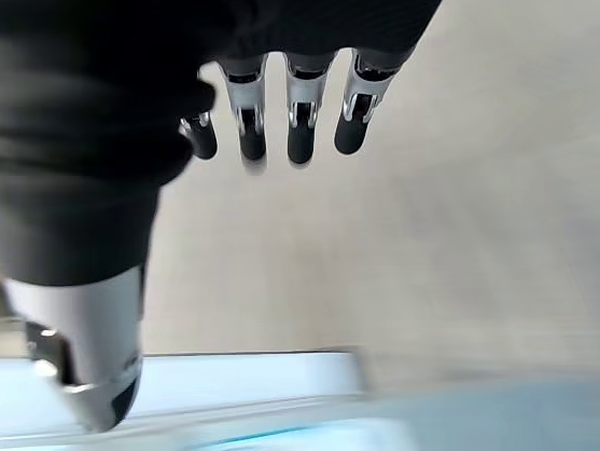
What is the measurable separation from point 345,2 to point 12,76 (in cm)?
6.4

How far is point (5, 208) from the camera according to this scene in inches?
2.31

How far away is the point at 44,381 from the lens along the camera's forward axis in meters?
0.27

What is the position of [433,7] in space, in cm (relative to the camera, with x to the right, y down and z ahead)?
(3.0, -5.0, 8.3)

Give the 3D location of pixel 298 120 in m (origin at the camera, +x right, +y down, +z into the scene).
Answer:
(-0.001, -0.058, 0.192)

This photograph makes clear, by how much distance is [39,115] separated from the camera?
0.05 metres

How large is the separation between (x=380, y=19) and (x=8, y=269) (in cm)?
9.8

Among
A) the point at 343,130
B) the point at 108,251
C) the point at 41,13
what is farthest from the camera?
the point at 343,130

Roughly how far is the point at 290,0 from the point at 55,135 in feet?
0.17

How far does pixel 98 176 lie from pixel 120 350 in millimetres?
63

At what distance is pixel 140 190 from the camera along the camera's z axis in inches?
2.92

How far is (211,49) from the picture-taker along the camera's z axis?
0.06 m

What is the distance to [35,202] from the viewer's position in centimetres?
5.8

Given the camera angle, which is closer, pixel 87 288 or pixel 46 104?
pixel 46 104

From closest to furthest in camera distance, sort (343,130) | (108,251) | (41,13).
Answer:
(41,13) → (108,251) → (343,130)

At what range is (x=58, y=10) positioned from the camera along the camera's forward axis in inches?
2.07

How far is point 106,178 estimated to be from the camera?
6.4cm

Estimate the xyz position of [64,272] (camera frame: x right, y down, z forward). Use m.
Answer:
(-0.051, 0.010, 0.069)

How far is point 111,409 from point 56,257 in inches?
2.78

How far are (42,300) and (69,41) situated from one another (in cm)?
5.5

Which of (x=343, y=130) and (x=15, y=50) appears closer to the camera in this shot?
(x=15, y=50)

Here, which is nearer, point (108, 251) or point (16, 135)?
point (16, 135)

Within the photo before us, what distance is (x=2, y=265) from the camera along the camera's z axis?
68mm
